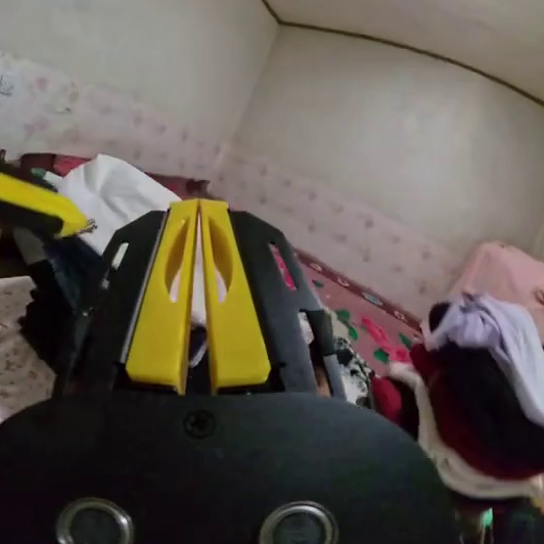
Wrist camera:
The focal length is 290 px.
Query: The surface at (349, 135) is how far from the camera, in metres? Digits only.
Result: 2.186
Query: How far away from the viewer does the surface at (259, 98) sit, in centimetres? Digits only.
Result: 238.0
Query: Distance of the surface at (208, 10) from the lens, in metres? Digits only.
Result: 1.520
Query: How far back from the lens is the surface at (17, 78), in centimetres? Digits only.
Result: 93.1
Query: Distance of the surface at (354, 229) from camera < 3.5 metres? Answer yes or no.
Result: Yes.
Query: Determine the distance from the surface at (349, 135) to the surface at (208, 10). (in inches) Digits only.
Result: 59.5
